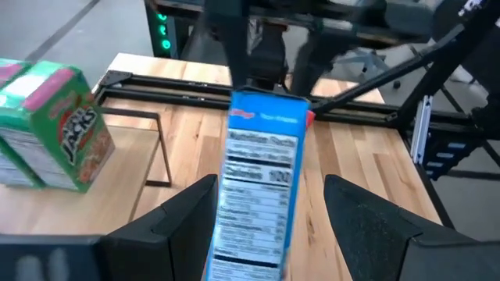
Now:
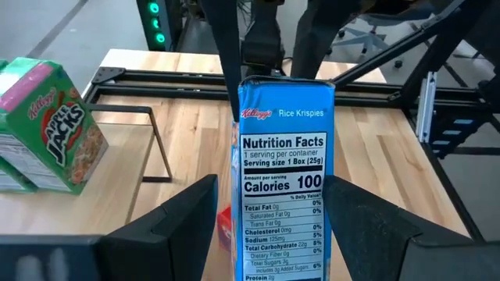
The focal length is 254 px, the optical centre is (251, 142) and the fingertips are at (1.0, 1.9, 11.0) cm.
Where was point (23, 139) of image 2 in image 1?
[41, 137]
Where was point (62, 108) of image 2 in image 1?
[78, 110]
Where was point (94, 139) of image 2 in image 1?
[102, 141]
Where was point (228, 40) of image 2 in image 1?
[236, 54]
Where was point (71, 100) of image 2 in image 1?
[87, 103]
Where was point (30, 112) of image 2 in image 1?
[51, 113]
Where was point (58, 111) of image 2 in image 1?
[74, 113]
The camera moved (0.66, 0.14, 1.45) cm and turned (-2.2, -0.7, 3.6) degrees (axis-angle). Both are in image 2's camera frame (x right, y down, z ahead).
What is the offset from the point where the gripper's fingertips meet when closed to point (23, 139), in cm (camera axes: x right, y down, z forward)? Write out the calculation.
In image 1: (41, 137)
Lens distortion: small
Corrected for the turn = (41, 137) rotated by (2.2, 0.7, -3.6) degrees = (46, 140)
Parallax in x = 46 - 23 = 23 px
Pixels from centre = 46 - 251 = -205 px
Depth = (focal length * move right - pixels from centre * move ahead) / parallax = (254 * 0.66 - (-205) * 1.45) / 23 = (167.64 - (-297.25)) / 23 = 464.89 / 23 = 20.2 cm
Right of the camera ≈ -18.4 cm
Down from the camera ≈ -0.3 cm
From the fingertips = (right, down, depth) - fingertips = (-18.4, -0.3, 20.2) - (1.0, 1.9, 11.0) = (-19.4, -2.2, 9.2) cm
Between the fingers? no
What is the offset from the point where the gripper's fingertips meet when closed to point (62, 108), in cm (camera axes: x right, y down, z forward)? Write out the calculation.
In image 1: (78, 110)
Lens distortion: small
Corrected for the turn = (78, 110) rotated by (2.2, 0.7, -3.6) degrees = (80, 111)
Parallax in x = 80 - 62 = 18 px
Pixels from centre = 80 - 251 = -171 px
Depth = (focal length * move right - pixels from centre * move ahead) / parallax = (254 * 0.66 - (-171) * 1.45) / 18 = (167.64 - (-247.95)) / 18 = 415.59 / 18 = 23.1 cm
Right of the camera ≈ -17.4 cm
Down from the camera ≈ -3.2 cm
From the fingertips = (right, down, depth) - fingertips = (-17.4, -3.2, 23.1) - (1.0, 1.9, 11.0) = (-18.4, -5.1, 12.1) cm
Between the fingers? no
